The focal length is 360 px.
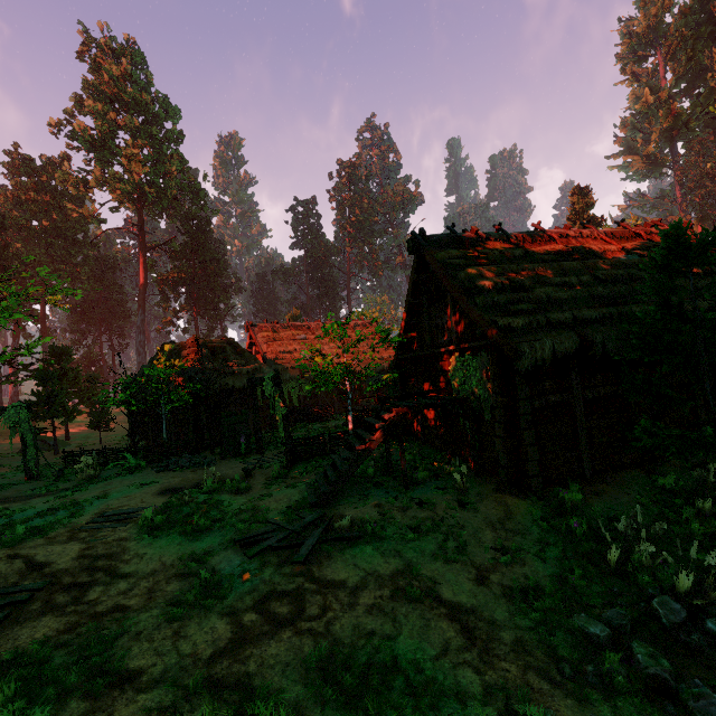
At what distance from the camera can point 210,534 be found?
841cm

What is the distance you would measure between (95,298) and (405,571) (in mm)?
68959

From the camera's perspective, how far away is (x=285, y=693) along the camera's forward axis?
424cm

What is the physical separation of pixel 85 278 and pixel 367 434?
58866mm

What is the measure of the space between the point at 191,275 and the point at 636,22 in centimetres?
9260

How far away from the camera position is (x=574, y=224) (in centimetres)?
4628

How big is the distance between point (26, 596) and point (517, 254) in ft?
49.6

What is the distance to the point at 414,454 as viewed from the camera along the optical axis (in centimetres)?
1223

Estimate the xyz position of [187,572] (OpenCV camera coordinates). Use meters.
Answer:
(-3.31, 4.16, 6.95)

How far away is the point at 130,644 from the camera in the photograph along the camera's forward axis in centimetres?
508

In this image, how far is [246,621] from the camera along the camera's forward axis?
5324 mm

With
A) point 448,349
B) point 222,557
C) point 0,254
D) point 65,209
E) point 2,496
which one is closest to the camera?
point 222,557

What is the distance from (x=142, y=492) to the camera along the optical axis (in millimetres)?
12344

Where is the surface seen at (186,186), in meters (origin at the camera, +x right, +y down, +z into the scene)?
(-25.06, -25.06, 52.25)

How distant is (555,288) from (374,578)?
9.22 metres

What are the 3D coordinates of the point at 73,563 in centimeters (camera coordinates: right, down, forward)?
(-598, 431, 752)

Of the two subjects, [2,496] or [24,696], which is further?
[2,496]

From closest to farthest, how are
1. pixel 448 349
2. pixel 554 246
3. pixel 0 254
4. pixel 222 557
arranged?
1. pixel 222 557
2. pixel 448 349
3. pixel 554 246
4. pixel 0 254

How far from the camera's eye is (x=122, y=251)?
65.4 m

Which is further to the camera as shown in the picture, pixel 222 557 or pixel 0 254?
pixel 0 254

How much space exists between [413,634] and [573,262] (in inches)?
462

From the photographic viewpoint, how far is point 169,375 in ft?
59.3

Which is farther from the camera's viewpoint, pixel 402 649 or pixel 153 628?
pixel 153 628
